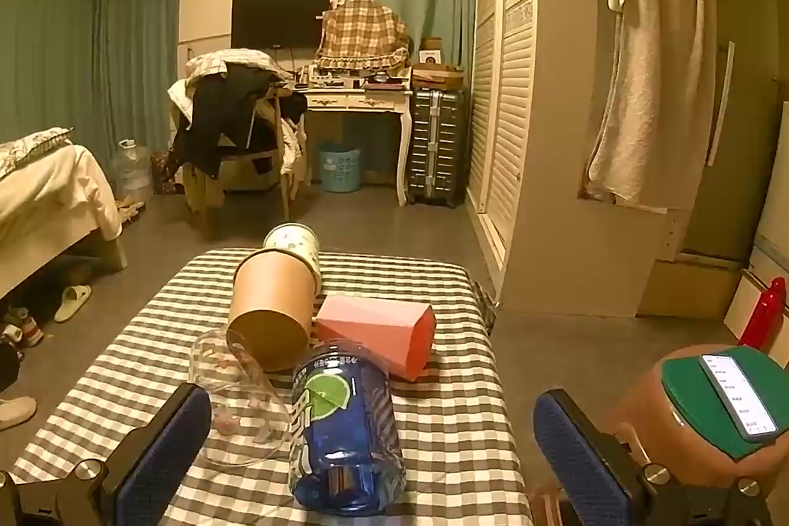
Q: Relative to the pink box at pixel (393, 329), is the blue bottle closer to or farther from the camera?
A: Closer
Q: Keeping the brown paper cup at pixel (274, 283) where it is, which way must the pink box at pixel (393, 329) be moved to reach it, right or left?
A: Left
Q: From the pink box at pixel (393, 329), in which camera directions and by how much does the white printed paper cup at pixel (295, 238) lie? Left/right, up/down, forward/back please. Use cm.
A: Left: 10.5 cm, up: 8.6 cm, forward: 13.6 cm
